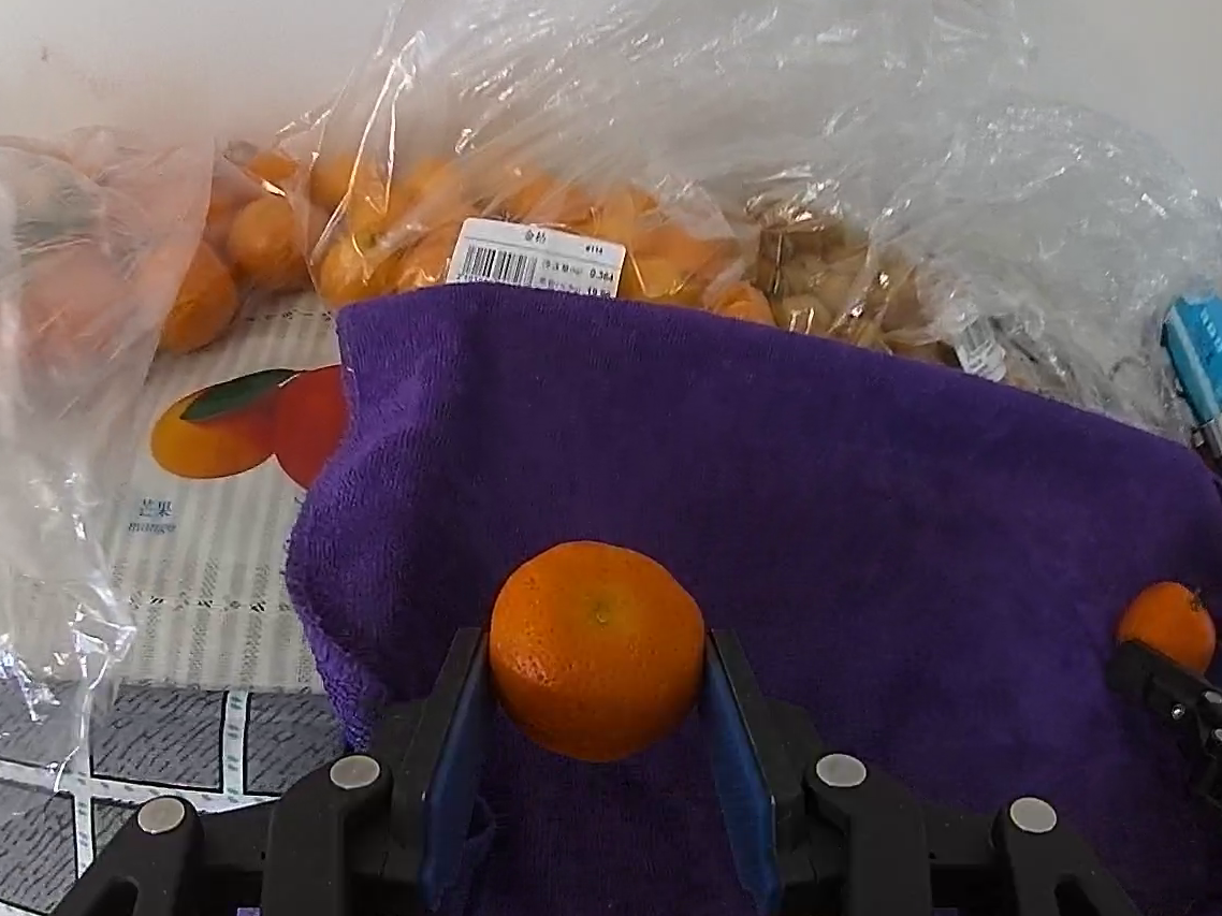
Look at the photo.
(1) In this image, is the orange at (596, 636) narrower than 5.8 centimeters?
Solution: Yes.
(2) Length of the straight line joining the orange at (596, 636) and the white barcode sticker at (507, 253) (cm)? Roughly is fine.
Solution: Roughly 14 centimeters.
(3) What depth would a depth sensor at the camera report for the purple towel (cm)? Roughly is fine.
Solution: Roughly 19 centimeters.
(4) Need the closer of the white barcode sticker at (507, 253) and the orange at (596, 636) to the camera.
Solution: The orange.
